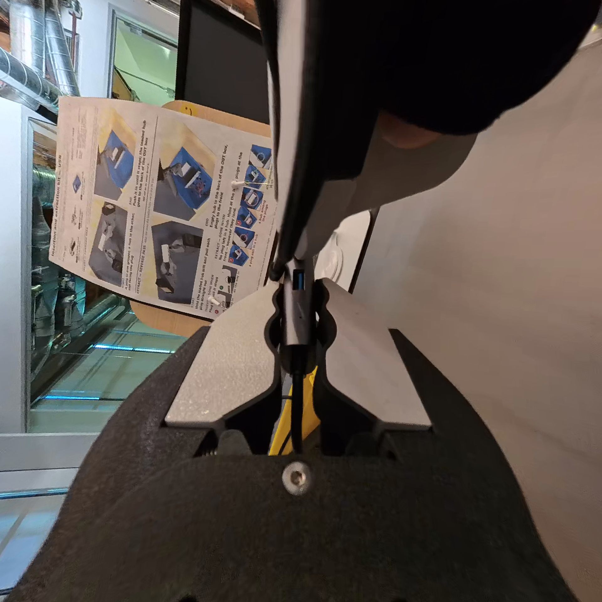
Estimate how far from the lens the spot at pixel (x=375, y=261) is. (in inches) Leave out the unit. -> 15.1
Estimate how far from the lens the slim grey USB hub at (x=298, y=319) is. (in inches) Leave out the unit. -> 3.9
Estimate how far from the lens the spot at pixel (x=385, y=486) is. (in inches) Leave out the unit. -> 1.9
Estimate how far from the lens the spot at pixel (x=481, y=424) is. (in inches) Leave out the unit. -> 2.5
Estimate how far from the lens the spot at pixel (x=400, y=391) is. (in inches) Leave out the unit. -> 2.8
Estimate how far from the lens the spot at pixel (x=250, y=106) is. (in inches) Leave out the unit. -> 30.6
